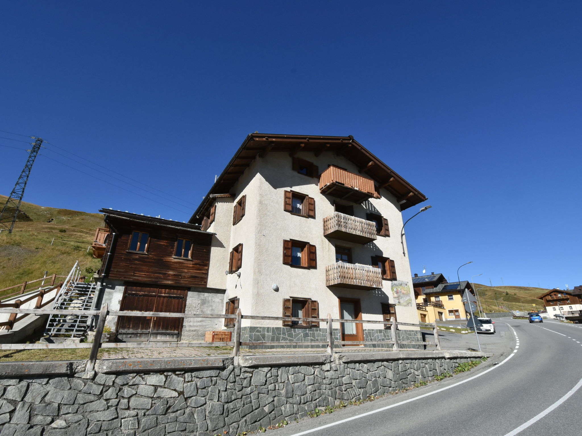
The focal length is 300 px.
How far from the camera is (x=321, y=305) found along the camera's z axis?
16656mm

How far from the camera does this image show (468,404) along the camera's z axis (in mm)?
8703

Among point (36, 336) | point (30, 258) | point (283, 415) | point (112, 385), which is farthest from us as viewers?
point (30, 258)

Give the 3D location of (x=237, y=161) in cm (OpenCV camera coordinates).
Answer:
(-343, -358, 1897)

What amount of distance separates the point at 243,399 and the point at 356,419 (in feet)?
10.1

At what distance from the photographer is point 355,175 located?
795 inches

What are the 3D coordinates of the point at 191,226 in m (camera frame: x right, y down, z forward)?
(-6.80, 0.57, 20.39)

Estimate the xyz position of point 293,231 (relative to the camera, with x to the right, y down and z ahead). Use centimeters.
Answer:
(12, 81, 1745)

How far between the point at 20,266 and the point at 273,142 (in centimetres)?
3709

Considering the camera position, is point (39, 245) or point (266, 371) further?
point (39, 245)

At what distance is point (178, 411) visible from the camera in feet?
22.2

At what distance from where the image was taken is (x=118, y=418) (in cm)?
617

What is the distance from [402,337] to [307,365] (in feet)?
38.5

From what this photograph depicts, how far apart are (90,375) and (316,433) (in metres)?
5.18

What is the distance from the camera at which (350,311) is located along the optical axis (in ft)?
59.2

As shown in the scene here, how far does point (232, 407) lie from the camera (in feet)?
24.4

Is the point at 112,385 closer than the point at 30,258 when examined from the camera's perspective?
Yes

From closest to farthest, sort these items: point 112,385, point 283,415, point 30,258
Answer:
1. point 112,385
2. point 283,415
3. point 30,258

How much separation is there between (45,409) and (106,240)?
16764 mm

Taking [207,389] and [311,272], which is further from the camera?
[311,272]

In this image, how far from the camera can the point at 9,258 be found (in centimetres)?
3600

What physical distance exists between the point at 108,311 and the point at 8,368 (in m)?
1.76

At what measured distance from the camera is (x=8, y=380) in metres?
5.50
